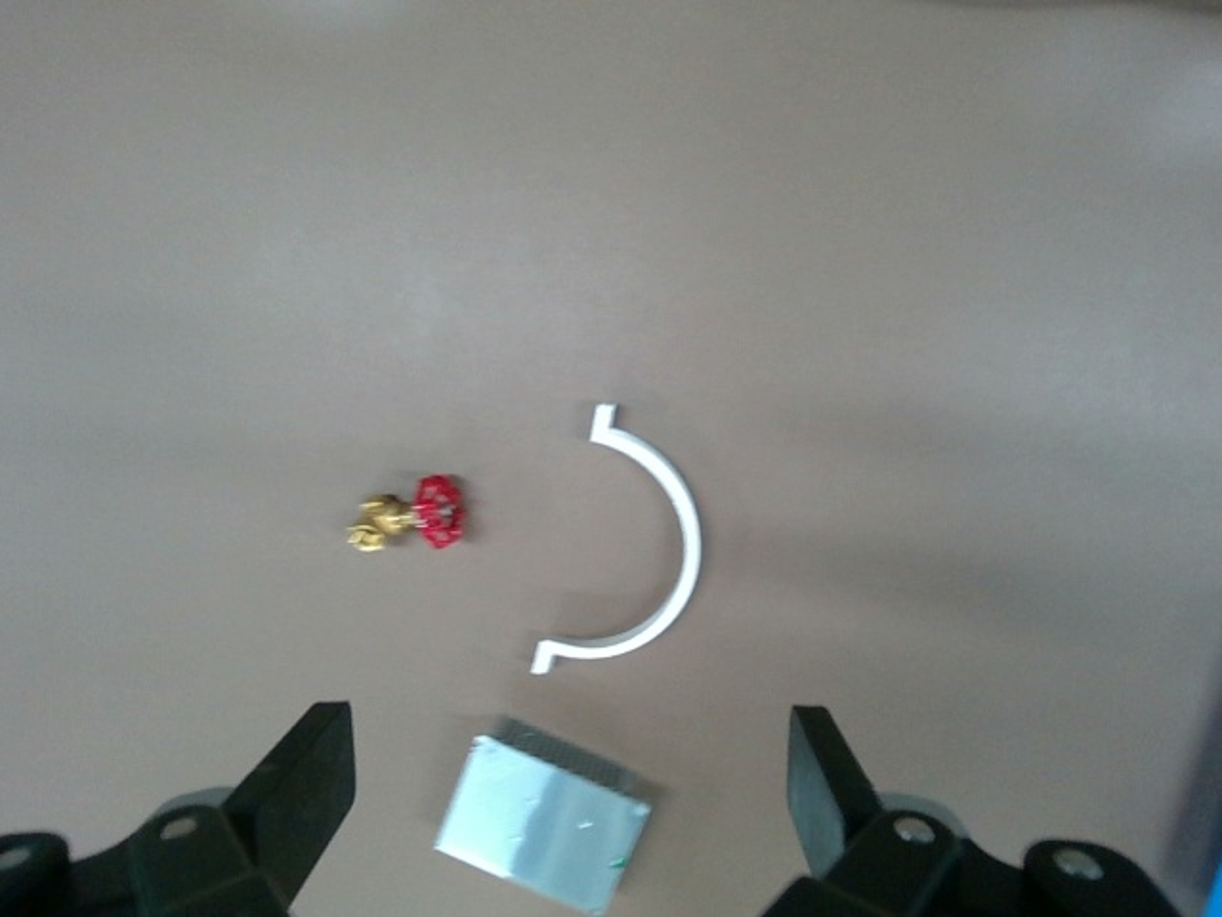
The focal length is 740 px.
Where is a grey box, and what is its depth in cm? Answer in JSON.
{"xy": [545, 812], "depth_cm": 52.5}
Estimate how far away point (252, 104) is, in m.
0.52
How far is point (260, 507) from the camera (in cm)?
55.7
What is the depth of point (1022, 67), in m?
0.46
